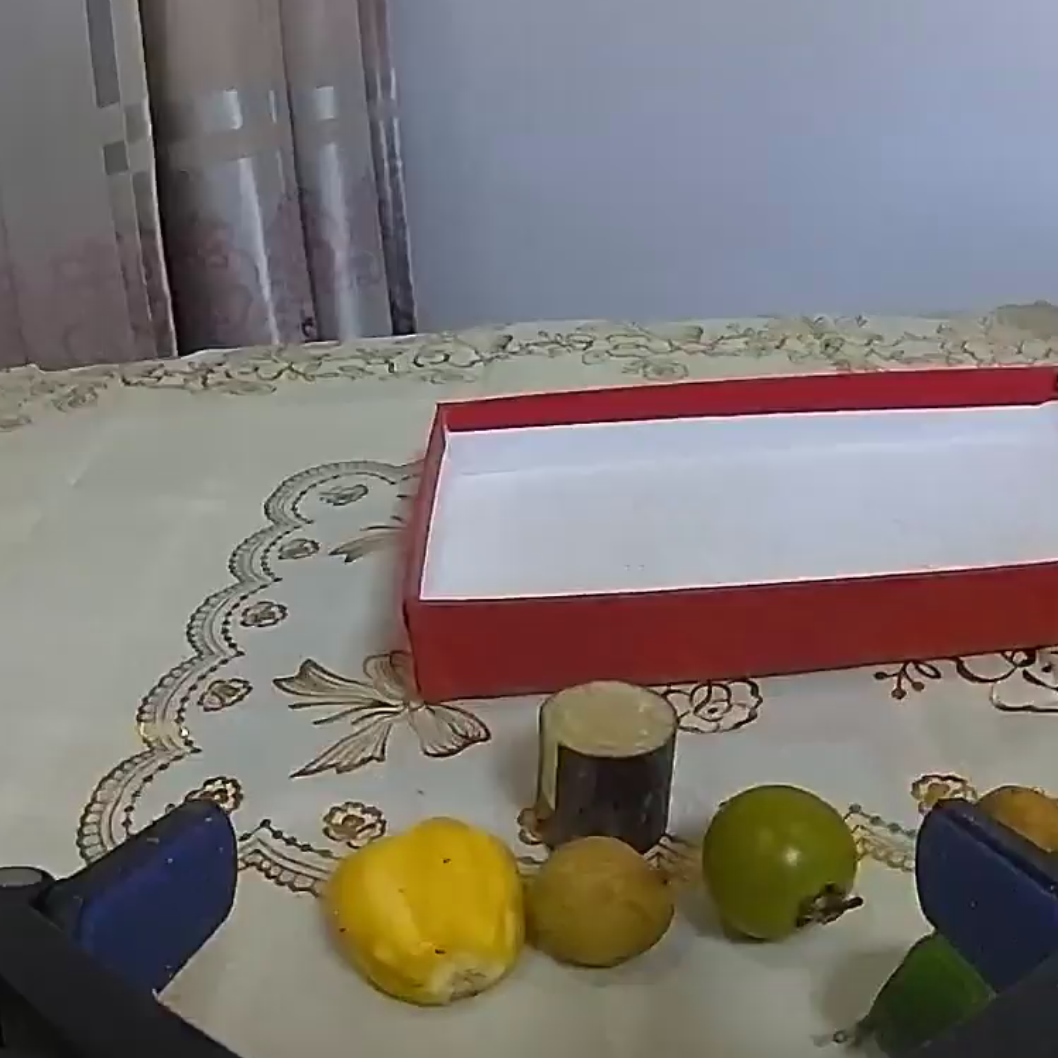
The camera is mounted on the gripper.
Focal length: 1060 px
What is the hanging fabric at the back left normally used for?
It is a curtain, normally used to cover a window and block light.

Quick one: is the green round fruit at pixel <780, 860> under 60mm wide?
yes

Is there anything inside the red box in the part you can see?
No, it looks empty.

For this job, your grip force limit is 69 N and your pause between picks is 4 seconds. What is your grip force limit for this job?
My grip force limit is 69 N.

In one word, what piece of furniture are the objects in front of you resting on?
Table

